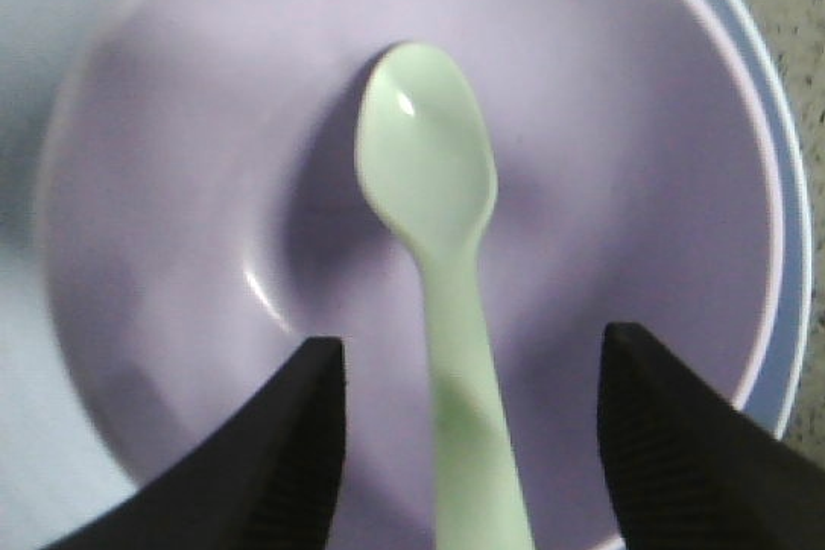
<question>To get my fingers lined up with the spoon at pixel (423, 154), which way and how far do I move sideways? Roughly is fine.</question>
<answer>left by 10 mm</answer>
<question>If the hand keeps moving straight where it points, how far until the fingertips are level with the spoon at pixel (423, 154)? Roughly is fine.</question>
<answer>about 60 mm</answer>
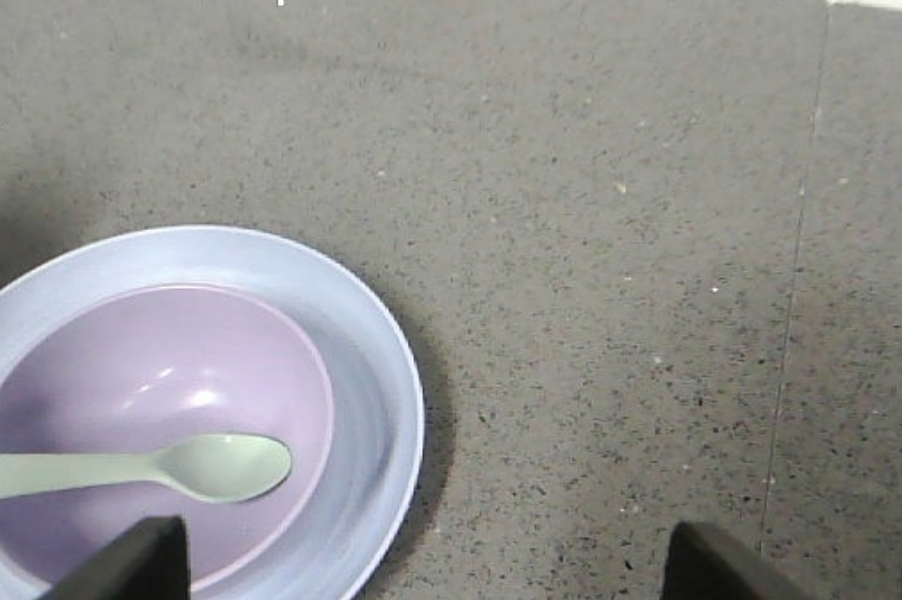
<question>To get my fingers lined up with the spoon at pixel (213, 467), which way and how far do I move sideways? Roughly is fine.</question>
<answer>left by 85 mm</answer>
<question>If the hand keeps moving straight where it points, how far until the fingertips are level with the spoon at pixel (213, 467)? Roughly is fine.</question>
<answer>about 216 mm</answer>
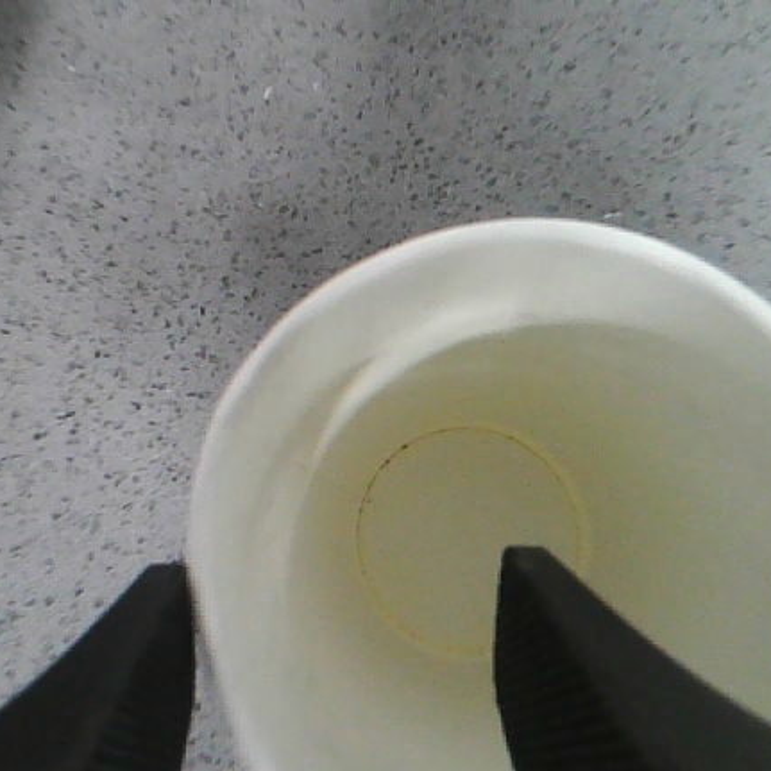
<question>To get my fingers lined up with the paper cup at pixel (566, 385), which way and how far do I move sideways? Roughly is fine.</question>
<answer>right by 44 mm</answer>
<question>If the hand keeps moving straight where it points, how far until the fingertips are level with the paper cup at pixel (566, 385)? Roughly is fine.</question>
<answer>about 61 mm</answer>
